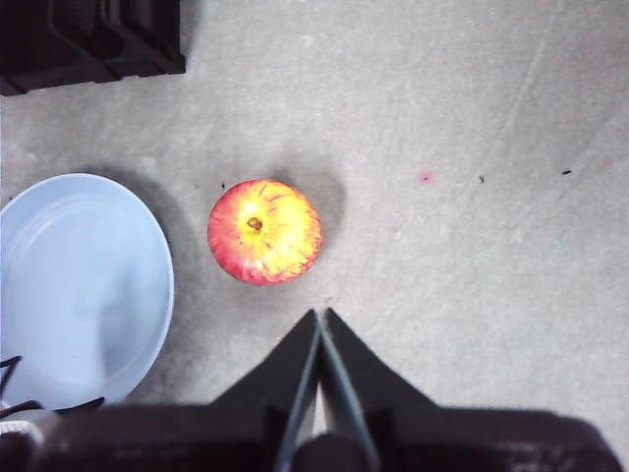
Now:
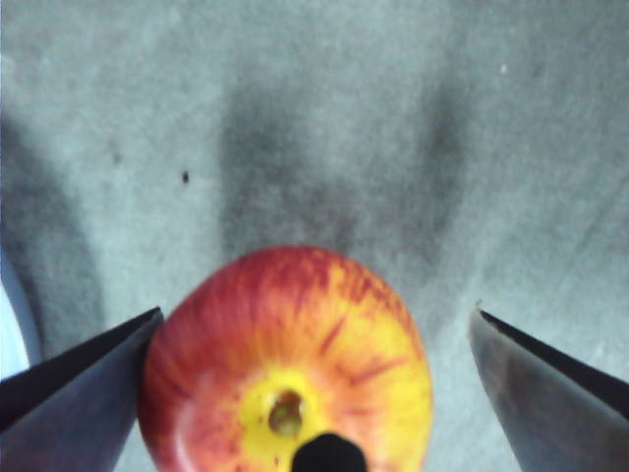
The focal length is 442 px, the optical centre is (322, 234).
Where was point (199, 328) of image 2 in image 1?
[222, 201]
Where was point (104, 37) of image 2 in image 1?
[187, 141]
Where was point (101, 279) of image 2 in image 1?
[195, 240]
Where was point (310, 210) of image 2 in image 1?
hidden
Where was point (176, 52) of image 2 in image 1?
[213, 138]
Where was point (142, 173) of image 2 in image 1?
[206, 188]
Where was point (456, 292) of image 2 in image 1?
[343, 202]
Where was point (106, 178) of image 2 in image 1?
[193, 195]
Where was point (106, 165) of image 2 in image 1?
[192, 189]
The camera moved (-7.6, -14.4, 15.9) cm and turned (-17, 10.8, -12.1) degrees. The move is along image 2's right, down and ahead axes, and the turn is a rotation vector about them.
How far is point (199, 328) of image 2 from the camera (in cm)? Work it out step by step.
Same point in image 1: (222, 201)
Lens distortion: small
Without the rotation = (222, 201) rotated by (17, -10.8, 12.1) degrees = (143, 22)
Disparity in y = 22 - 328 = -306 px
Pixels from centre = 22 - 234 = -212 px
Depth = (focal length * move down - pixels from centre * move ahead) / disparity = (442 * (-14.4) - (-212) * 15.9) / (-306) = (-6364.8 - (-3370.8)) / (-306) = -2994 / (-306) = 9.8 cm
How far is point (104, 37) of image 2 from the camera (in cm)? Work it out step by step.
Same point in image 1: (187, 141)
Lens distortion: small
Without the rotation = (187, 141) rotated by (17, -10.8, 12.1) degrees = (107, -68)
Disparity in y = -68 - 37 = -105 px
Pixels from centre = -68 - 234 = -302 px
Depth = (focal length * move down - pixels from centre * move ahead) / disparity = (442 * (-14.4) - (-302) * 15.9) / (-105) = (-6364.8 - (-4801.8)) / (-105) = -1563 / (-105) = 14.9 cm
